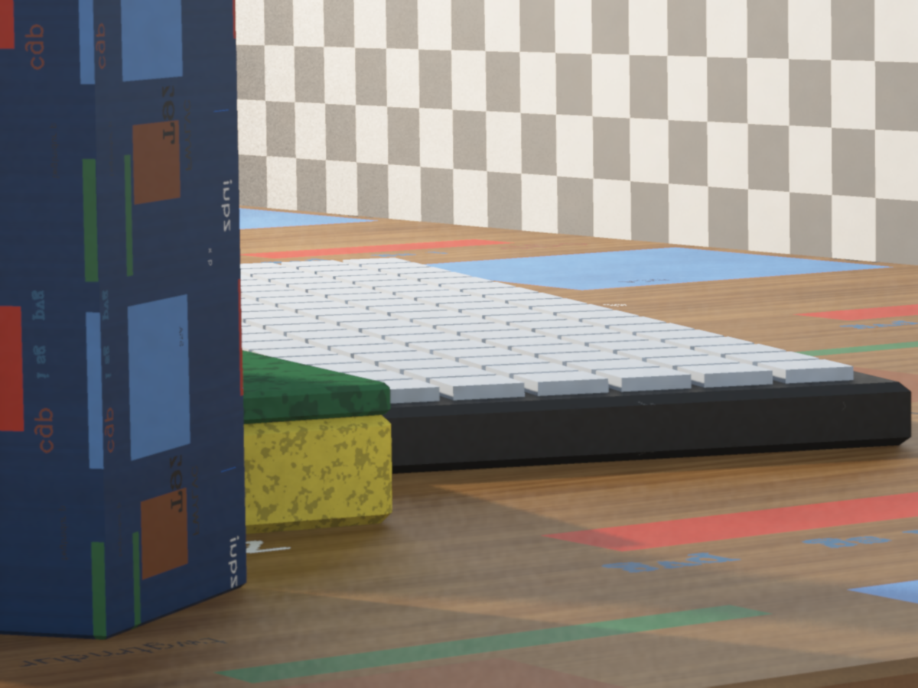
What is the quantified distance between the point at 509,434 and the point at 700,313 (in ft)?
1.163

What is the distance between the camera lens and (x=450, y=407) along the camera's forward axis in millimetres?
853

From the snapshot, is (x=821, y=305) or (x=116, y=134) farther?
(x=821, y=305)

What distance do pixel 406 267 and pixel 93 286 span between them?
1.741ft

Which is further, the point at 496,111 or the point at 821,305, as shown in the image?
the point at 496,111

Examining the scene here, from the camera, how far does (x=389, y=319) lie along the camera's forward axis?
3.332 feet

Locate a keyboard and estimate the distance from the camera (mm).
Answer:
[552,372], 889 mm

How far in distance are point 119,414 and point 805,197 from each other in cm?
78.1

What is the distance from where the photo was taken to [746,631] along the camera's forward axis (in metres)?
0.653

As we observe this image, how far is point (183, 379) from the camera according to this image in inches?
26.69

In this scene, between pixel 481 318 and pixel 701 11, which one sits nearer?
pixel 481 318

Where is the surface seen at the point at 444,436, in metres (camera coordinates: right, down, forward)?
(-0.003, 0.019, 0.852)

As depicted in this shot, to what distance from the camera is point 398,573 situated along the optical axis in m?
0.717

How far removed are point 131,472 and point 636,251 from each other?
0.792m

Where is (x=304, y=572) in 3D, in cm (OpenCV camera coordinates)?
(-2.7, 4.0, 72.0)

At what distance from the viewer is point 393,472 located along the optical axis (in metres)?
0.851

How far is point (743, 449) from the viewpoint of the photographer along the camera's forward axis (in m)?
0.874

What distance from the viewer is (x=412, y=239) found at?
151.5cm
